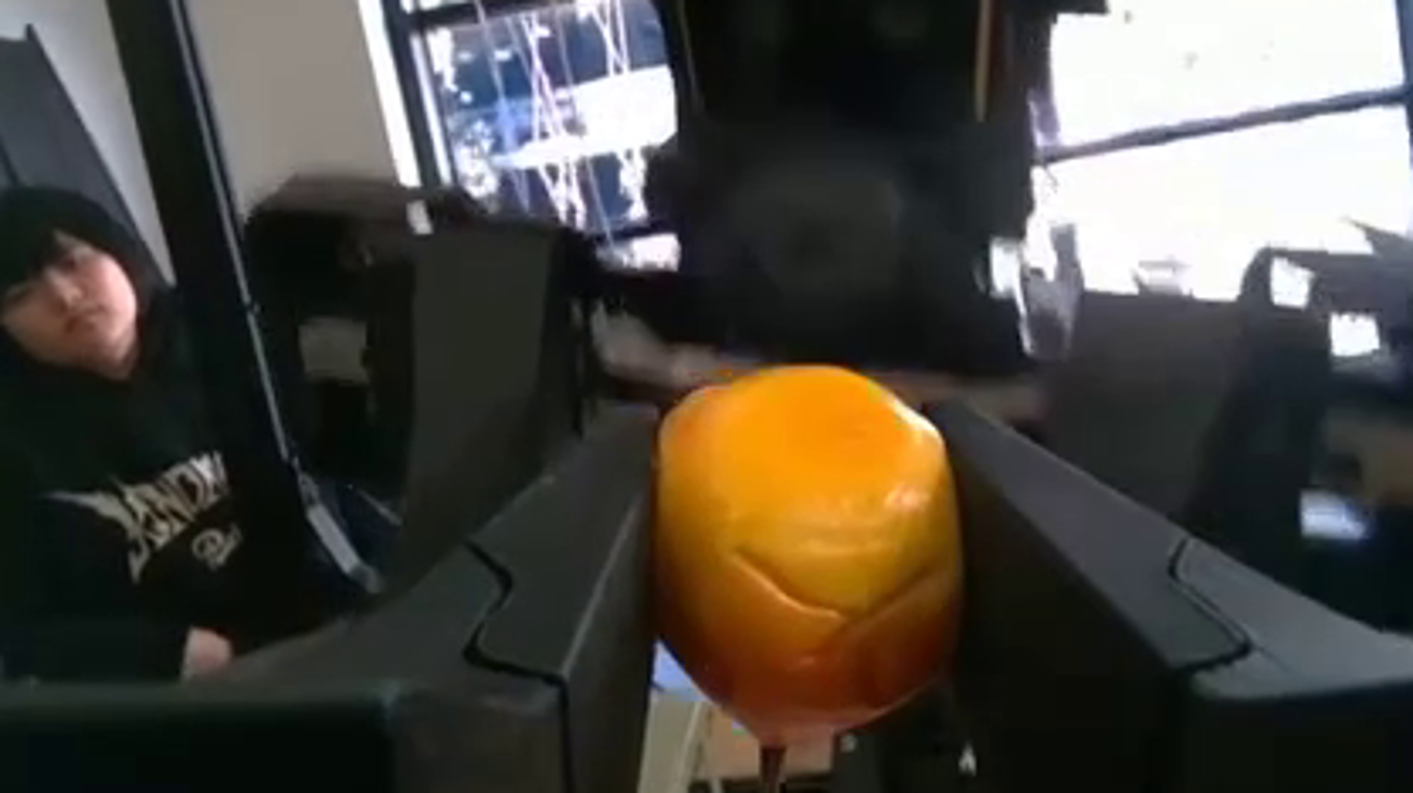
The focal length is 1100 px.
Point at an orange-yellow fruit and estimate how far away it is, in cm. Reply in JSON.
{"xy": [808, 554], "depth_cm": 8.6}
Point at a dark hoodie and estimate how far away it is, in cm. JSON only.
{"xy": [103, 530], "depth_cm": 118.8}
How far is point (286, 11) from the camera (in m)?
3.384
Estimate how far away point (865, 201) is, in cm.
15.8
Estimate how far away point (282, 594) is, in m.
0.652
